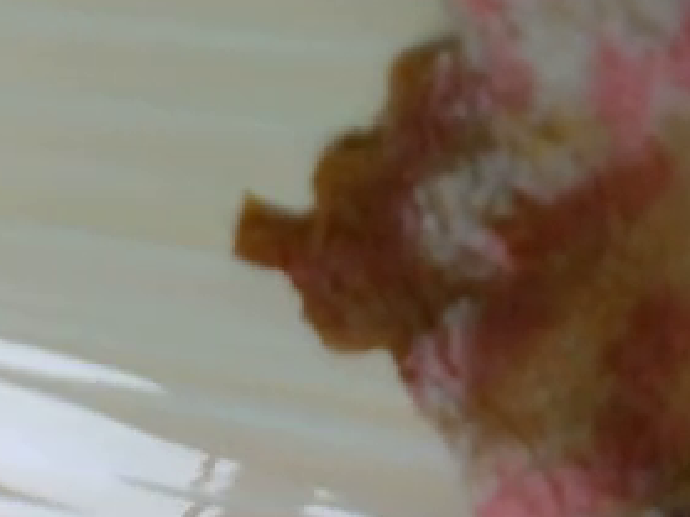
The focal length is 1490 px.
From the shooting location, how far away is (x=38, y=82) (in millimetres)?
177

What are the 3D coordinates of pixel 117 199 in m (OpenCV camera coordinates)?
(-0.028, -0.007, 0.181)

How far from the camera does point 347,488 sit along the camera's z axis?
0.632 ft

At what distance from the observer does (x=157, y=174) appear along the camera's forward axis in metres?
0.178

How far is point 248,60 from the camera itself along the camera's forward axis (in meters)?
0.169

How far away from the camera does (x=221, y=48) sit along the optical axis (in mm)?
169

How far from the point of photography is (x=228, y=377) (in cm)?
18.9

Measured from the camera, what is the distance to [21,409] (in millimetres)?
199

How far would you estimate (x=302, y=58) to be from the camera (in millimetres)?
167

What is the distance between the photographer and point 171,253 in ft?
0.600
